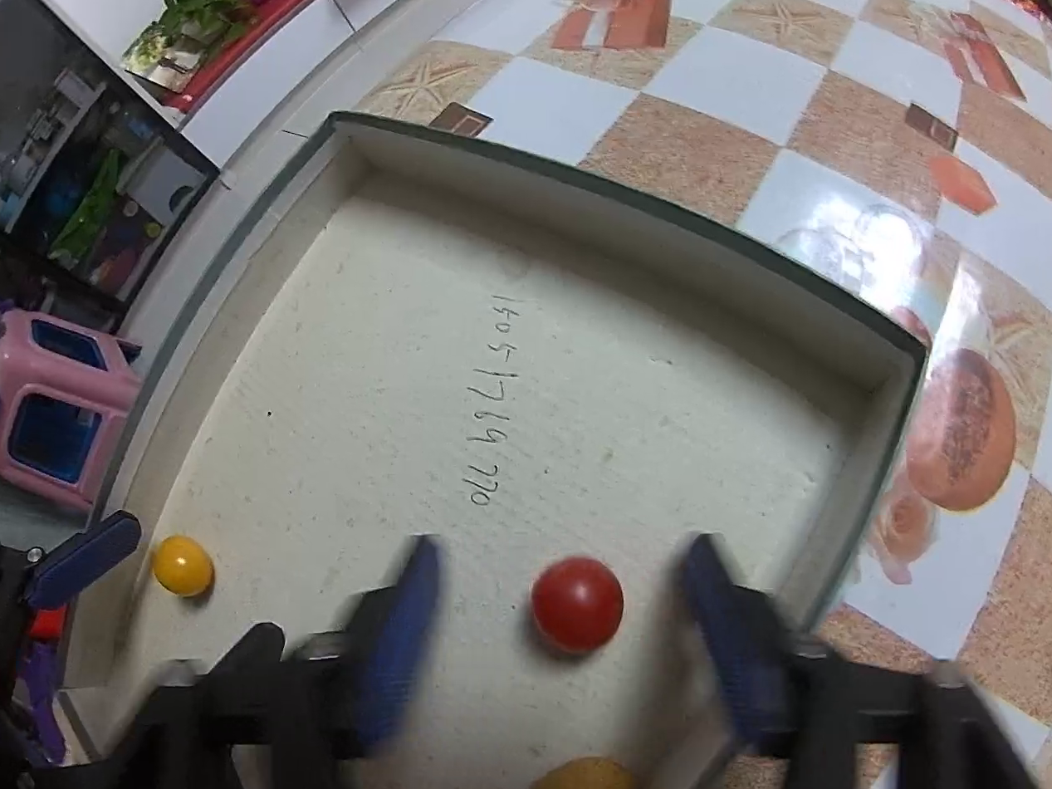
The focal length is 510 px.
### Camera-to-red cherry tomato at (575, 595) range? Reply in plain English.
The camera is separated from the red cherry tomato at (575, 595) by 0.115 m.

### Does the width of the red cherry tomato at (575, 595) exceed 0.01 m?
yes

